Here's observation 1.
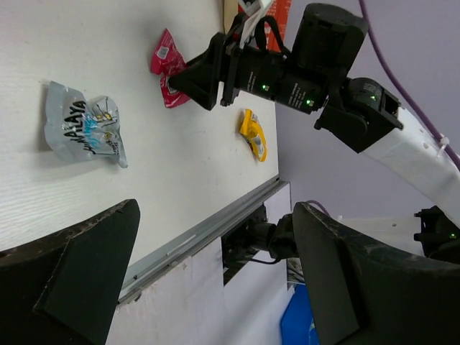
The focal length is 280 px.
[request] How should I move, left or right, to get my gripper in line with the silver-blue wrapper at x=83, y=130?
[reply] left
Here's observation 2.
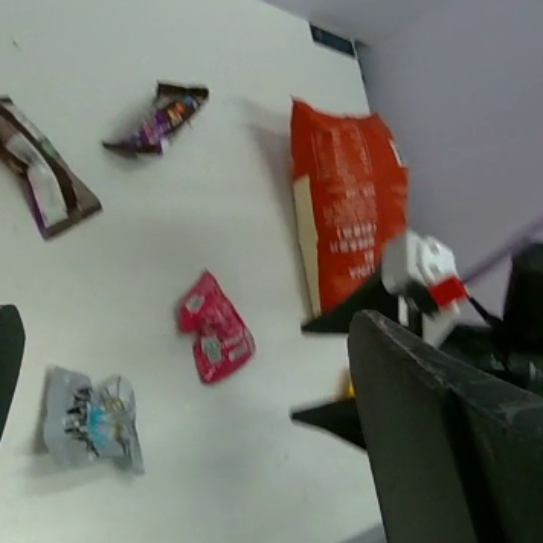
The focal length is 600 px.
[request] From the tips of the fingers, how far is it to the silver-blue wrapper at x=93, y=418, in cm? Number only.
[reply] 37.3
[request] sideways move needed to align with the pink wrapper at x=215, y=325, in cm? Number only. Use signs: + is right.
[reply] +1.6
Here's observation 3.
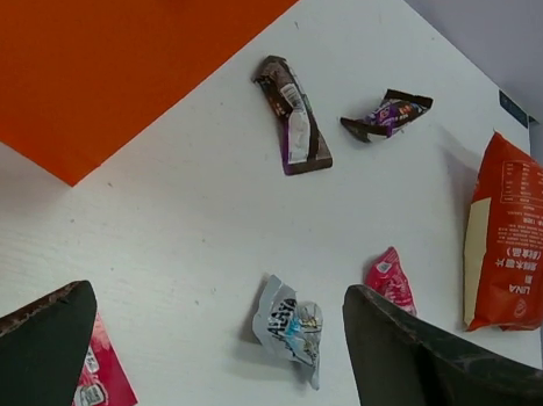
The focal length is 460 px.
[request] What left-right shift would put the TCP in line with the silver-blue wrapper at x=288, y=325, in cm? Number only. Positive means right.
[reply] +5.7
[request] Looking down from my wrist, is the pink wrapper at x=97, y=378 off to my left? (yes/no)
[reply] Yes.
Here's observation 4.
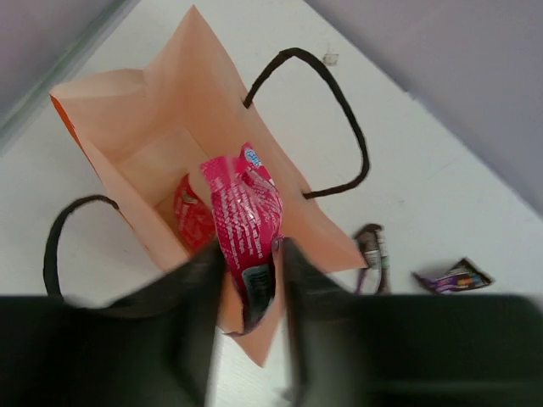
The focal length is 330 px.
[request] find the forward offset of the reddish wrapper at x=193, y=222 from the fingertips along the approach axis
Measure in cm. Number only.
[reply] 16.7
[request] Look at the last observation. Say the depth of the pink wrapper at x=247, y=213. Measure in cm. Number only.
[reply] 11.4
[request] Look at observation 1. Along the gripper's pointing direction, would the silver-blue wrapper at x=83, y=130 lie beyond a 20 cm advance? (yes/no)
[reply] No.
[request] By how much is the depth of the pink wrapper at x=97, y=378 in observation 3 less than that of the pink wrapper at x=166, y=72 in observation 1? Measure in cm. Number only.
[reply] 6.5
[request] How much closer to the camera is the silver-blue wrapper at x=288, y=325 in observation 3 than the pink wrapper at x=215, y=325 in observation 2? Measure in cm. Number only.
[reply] 16.6
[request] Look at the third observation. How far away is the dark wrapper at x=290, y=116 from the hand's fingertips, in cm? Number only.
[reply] 35.0
